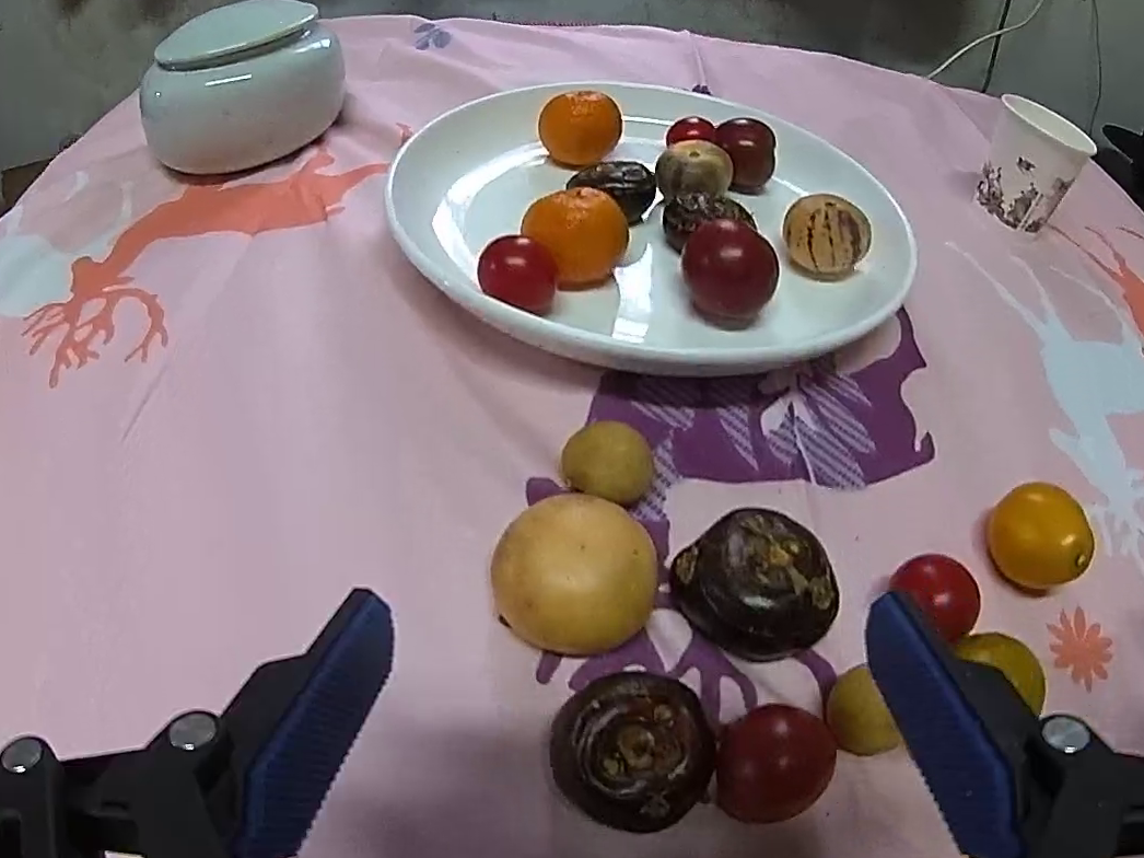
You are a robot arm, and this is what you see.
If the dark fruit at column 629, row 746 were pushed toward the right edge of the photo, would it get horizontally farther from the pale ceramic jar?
yes

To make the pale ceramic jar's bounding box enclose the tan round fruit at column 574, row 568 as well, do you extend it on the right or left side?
right

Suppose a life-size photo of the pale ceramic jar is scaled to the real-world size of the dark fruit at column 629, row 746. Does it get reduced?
yes

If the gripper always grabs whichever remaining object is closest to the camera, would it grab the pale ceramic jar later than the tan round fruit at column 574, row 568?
yes

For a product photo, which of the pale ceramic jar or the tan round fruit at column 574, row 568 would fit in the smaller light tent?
the tan round fruit

